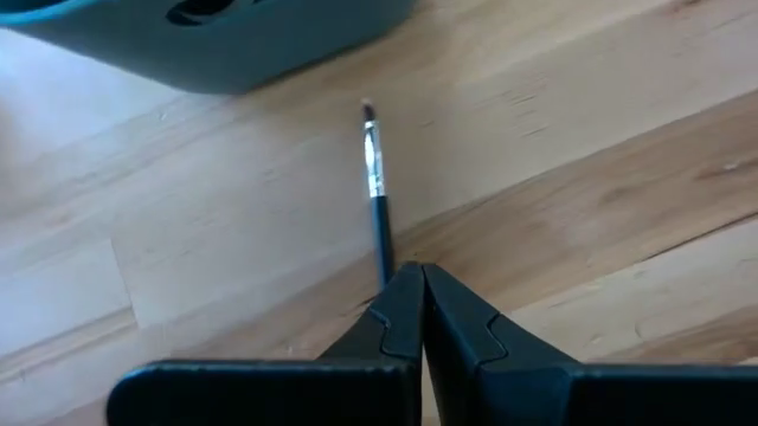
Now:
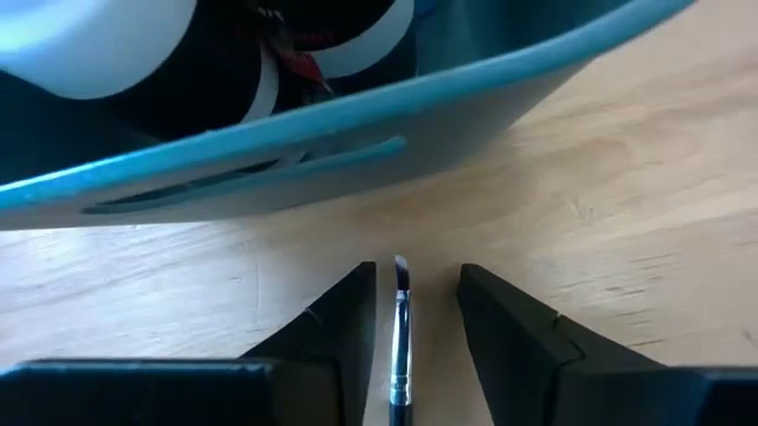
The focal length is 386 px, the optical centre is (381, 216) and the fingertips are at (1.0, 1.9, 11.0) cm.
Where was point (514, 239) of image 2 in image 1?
[442, 76]
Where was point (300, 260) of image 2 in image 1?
[287, 128]
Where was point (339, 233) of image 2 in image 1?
[313, 97]
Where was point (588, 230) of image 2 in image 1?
[495, 60]
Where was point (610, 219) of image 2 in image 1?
[511, 49]
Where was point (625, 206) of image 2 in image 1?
[522, 37]
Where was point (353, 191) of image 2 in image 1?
[323, 55]
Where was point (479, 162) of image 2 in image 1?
[410, 29]
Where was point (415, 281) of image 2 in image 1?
[378, 114]
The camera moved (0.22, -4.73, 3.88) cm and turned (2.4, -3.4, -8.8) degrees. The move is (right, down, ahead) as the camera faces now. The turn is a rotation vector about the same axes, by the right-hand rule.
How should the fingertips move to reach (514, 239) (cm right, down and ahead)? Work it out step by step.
Same point in image 1: (442, 76)
Lens distortion: small
Without the rotation = (442, 76) rotated by (-2.4, 3.4, 8.8) degrees = (484, 105)
Shift in y = 105 − 239 = -134 px
Pixels from centre = 105 − 216 = -111 px
Depth = (focal length × move down − pixels from centre × move ahead) ÷ shift = (386 × (-4.73) − (-111) × 3.88) ÷ (-134) = (-1825.78 − (-430.68)) ÷ (-134) = -1395.1 ÷ (-134) = 10.4 cm
Right of the camera = (x − centre x) × depth ÷ focal length = (514 − 381) × 10.4 ÷ 386 = 3.6 cm
Down from the camera = (y − centre y) × depth ÷ focal length = (239 − 216) × 10.4 ÷ 386 = 0.6 cm
Offset = (right, down, depth) − fingertips = (3.6, 0.6, 10.4) − (1.0, 1.9, 11.0) = (2.6, -1.3, -0.6) cm
Between the fingers? maybe
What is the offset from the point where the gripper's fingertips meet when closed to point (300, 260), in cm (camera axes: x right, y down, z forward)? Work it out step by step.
Same point in image 1: (287, 128)
Lens distortion: small
Without the rotation = (287, 128) rotated by (-2.4, 3.4, 8.8) degrees = (325, 134)
Shift in y = 134 − 260 = -126 px
Pixels from centre = 134 − 216 = -82 px
Depth = (focal length × move down − pixels from centre × move ahead) ÷ shift = (386 × (-4.73) − (-82) × 3.88) ÷ (-126) = (-1825.78 − (-318.16)) ÷ (-126) = -1507.62 ÷ (-126) = 12.0 cm
Right of the camera = (x − centre x) × depth ÷ focal length = (300 − 381) × 12.0 ÷ 386 = -2.5 cm
Down from the camera = (y − centre y) × depth ÷ focal length = (260 − 216) × 12.0 ÷ 386 = 1.4 cm
Offset = (right, down, depth) − fingertips = (-2.5, 1.4, 12.0) − (1.0, 1.9, 11.0) = (-3.5, -0.5, 1.0) cm
Between the fingers? maybe
